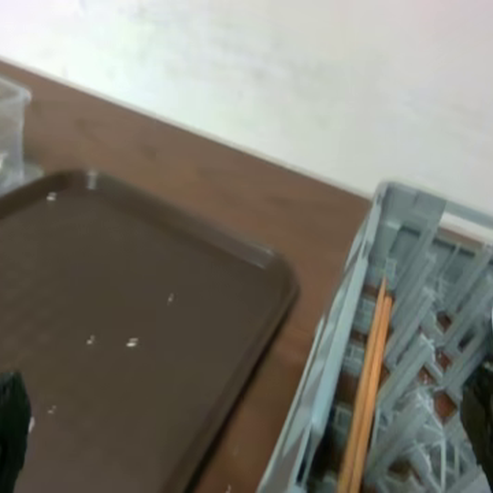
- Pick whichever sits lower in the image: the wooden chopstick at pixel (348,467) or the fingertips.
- the wooden chopstick at pixel (348,467)
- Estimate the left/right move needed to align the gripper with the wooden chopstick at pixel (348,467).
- 2.8 inches right
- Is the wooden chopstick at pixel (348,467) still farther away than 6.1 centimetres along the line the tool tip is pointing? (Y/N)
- Y
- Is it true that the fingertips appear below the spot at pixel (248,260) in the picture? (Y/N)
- Y
